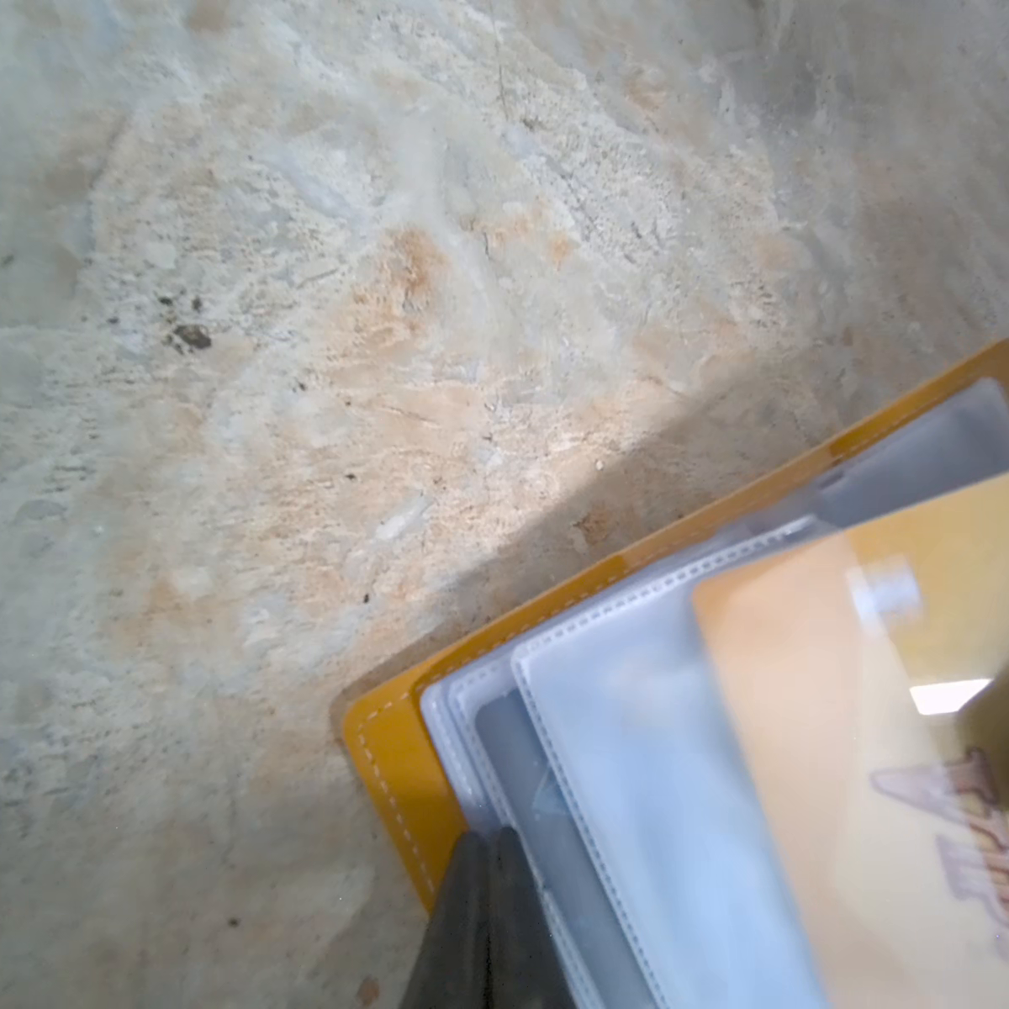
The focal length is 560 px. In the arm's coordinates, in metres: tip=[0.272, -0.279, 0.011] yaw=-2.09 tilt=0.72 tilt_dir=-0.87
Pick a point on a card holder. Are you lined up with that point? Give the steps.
Card holder: at (396, 759)
Where the gripper would land if lowered vertically: (466, 848)
Error right in the image ≈ -0.014 m
Error up in the image ≈ 0.015 m
Image right, in the arm's axes = (cos(yaw), sin(yaw)) = (cos(-2.09), sin(-2.09)) = (-0.496, -0.868)
Image up, in the arm's axes = (-sin(yaw), cos(yaw)) = (0.868, -0.496)
Move = error right × image right + error up × image up = -0.014 × (-0.496, -0.868) + 0.015 × (0.868, -0.496) = (0.020, 0.005) m
Goal = tip + move = (0.272, -0.279) + (0.020, 0.005) = (0.292, -0.274) m
Distance to move = √(0.020² + 0.005²) = 0.021 m
Lined up (within 0.02 m)? 0.021 ≥ 0.02, so no
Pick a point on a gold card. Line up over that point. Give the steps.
Gold card: at (885, 699)
Where the gripper would land if lowered vertically: (466, 848)
Error right in the image ≈ 0.054 m
Error up in the image ≈ 0.025 m
Image right, in the arm's axes = (cos(yaw), sin(yaw)) = (cos(-2.09), sin(-2.09)) = (-0.496, -0.868)
Image up, in the arm's axes = (-sin(yaw), cos(yaw)) = (0.868, -0.496)
Move = error right × image right + error up × image up = 0.054 × (-0.496, -0.868) + 0.025 × (0.868, -0.496) = (-0.005, -0.059) m
Goal = tip + move = (0.272, -0.279) + (-0.005, -0.059) = (0.267, -0.338) m
Distance to move = √((-0.005)² + (-0.059)²) = 0.059 m
Lined up before the move (within 0.02 m)? 0.059 ≥ 0.02, so no
